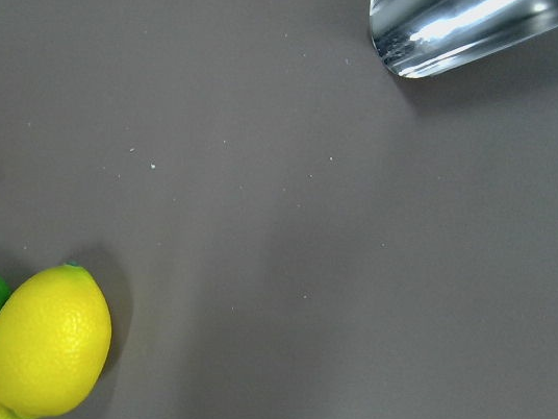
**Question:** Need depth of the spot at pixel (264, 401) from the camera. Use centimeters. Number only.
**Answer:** 29.7

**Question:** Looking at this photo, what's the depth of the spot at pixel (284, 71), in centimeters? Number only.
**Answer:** 31.6

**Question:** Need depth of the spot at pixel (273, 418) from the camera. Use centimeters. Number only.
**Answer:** 29.5

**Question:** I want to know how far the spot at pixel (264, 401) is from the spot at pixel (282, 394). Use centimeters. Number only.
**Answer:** 1.2

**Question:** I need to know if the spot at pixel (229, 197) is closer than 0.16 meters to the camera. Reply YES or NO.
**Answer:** NO.

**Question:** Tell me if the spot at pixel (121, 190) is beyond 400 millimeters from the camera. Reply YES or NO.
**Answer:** NO.

